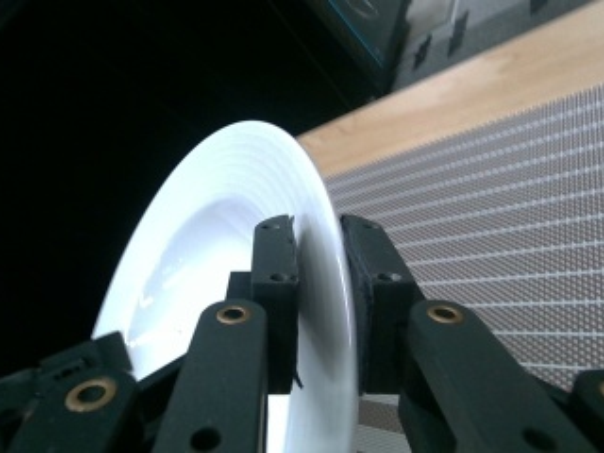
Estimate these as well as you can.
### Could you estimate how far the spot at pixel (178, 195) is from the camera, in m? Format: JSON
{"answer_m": 0.20}

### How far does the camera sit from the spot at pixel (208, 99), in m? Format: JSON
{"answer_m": 1.39}

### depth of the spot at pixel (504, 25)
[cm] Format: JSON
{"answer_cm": 132}

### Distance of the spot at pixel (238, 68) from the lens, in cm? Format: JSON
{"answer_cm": 132}

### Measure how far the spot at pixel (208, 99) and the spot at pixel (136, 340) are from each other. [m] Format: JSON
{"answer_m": 1.30}

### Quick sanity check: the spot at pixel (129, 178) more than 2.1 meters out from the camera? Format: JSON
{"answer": false}

